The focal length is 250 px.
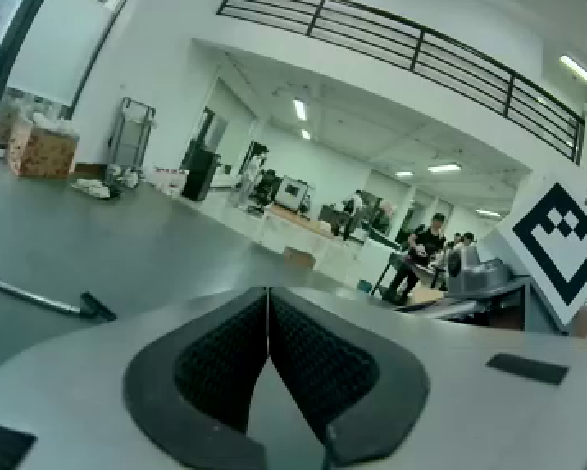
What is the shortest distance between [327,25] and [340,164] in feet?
15.051

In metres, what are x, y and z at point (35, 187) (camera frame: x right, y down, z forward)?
(-2.171, -0.256, 1.452)

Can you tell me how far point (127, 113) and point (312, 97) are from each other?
117.60 inches

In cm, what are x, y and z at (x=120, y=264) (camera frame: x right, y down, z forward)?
(-109.8, 24.3, 142.2)

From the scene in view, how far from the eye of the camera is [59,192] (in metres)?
1.658

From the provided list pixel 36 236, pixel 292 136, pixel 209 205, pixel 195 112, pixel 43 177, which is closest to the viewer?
pixel 36 236

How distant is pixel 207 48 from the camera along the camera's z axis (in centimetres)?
312.2

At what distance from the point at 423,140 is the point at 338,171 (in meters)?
3.270

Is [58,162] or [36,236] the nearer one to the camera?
[36,236]

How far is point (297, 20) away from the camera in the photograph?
2.577 metres

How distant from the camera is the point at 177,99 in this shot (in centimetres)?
318.7

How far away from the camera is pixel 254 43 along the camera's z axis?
100.92 inches

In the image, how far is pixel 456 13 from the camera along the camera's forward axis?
235.3 centimetres

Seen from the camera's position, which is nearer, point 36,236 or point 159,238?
point 36,236

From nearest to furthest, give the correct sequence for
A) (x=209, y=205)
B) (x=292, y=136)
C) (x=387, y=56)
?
1. (x=387, y=56)
2. (x=209, y=205)
3. (x=292, y=136)

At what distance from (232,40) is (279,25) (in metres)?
0.723

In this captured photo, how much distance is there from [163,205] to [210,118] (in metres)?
2.956

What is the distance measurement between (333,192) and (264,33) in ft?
16.859

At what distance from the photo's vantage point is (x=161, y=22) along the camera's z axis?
203.1 cm

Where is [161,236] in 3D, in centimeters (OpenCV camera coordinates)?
(-117.0, 5.6, 207.3)

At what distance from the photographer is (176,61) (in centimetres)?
267.7

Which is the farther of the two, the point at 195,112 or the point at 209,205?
the point at 209,205

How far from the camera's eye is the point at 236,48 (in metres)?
2.606
